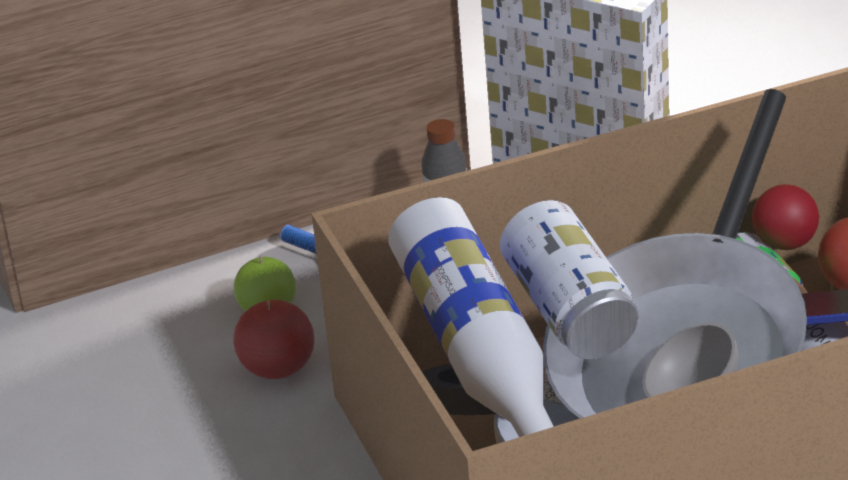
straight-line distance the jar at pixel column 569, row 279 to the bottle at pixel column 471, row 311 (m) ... 0.09
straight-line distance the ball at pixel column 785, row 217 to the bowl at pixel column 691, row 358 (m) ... 0.26
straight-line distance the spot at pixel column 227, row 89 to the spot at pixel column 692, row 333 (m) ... 0.61
